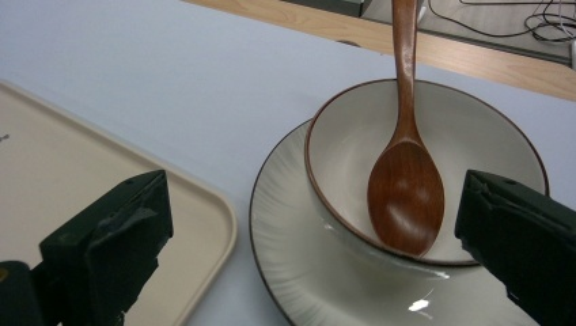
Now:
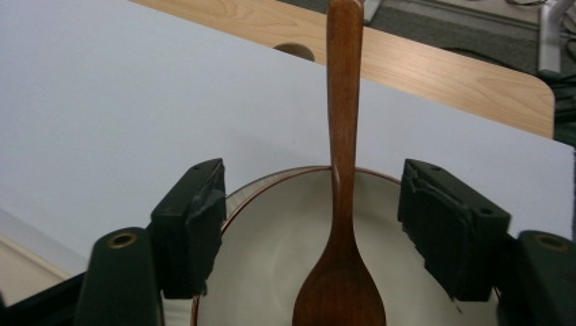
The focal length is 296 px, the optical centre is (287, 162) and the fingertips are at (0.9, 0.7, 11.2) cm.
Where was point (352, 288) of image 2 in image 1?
[414, 157]
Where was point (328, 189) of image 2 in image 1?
[393, 96]
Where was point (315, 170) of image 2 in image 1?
[382, 80]
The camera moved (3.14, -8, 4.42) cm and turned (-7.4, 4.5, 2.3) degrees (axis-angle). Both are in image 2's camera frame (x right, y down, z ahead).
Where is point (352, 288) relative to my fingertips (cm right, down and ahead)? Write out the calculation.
In image 1: (414, 157)
Lens distortion: small
Without the rotation = (414, 157) rotated by (7.4, -4.5, -2.3) degrees = (388, 115)
Disparity in y = 115 - 288 = -173 px
Pixels from centre = 115 - 162 = -47 px
Depth = (focal length · move down - pixels from centre · move ahead) / disparity = (296 · (-8) - (-47) · 4.42) / (-173) = (-2368 - (-207.74)) / (-173) = -2160.26 / (-173) = 12.5 cm
Right of the camera = (x - centre x) · depth / focal length = (352 - 287) · 12.5 / 296 = 2.7 cm
Down from the camera = (y - centre y) · depth / focal length = (288 - 162) · 12.5 / 296 = 5.3 cm
Offset = (right, down, depth) - fingertips = (2.7, 5.3, 12.5) - (0.9, 0.7, 11.2) = (1.8, 4.6, 1.3) cm
Is that point where the fingertips would close? no
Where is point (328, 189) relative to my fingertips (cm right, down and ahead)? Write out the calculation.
In image 1: (393, 96)
Lens distortion: small
Without the rotation = (393, 96) rotated by (7.4, -4.5, -2.3) degrees = (367, 53)
Disparity in y = 53 - 189 = -136 px
Pixels from centre = 53 - 162 = -109 px
Depth = (focal length · move down - pixels from centre · move ahead) / disparity = (296 · (-8) - (-109) · 4.42) / (-136) = (-2368 - (-481.78)) / (-136) = -1886.22 / (-136) = 13.9 cm
Right of the camera = (x - centre x) · depth / focal length = (328 - 287) · 13.9 / 296 = 1.9 cm
Down from the camera = (y - centre y) · depth / focal length = (189 - 162) · 13.9 / 296 = 1.3 cm
Offset = (right, down, depth) - fingertips = (1.9, 1.3, 13.9) - (0.9, 0.7, 11.2) = (1.0, 0.6, 2.7) cm
Is that point where the fingertips would close? no
